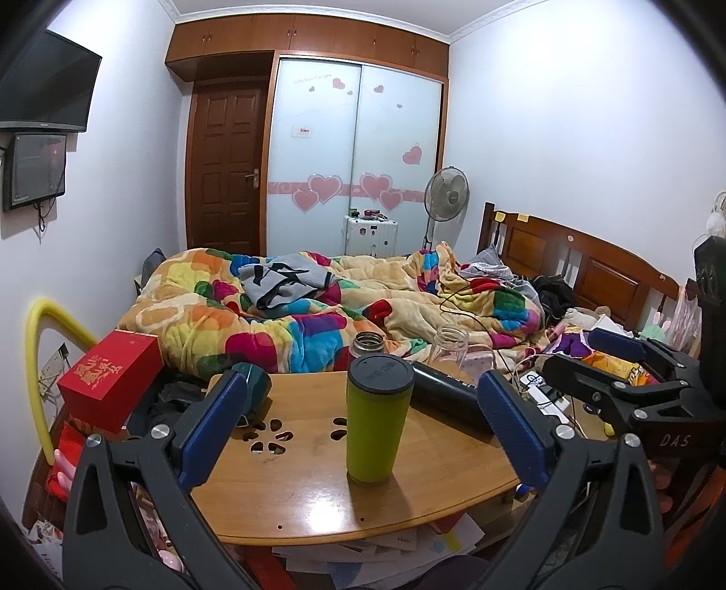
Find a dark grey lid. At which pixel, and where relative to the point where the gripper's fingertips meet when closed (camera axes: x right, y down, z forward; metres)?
(380, 374), offset (0.017, 0.042, 0.126)

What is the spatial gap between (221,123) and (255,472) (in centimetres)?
304.3

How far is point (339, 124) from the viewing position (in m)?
2.022

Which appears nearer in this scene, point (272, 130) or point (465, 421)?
point (465, 421)

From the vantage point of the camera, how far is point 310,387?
1.599 ft

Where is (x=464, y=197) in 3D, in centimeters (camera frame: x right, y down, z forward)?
(78.9, -74.5, 197.7)

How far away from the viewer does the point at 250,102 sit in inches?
86.11

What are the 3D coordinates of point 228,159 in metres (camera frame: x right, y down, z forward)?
(-1.387, -1.377, 2.384)

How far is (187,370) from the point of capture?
60.0 cm

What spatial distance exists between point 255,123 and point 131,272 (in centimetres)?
186.5

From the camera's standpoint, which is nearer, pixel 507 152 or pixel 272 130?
pixel 507 152

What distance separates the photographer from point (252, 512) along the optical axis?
24.0 centimetres

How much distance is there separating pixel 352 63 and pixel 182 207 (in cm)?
219.7

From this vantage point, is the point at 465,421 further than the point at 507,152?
No

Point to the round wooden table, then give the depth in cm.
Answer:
[317, 504], 26.8 cm

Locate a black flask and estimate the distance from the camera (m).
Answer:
[447,390], 0.426 m

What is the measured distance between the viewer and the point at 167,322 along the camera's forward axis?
23.61 inches

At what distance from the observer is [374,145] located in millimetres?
2163

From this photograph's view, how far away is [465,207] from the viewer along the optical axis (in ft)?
6.847

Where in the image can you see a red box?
(111, 379)

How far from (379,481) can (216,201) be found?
296.6 cm
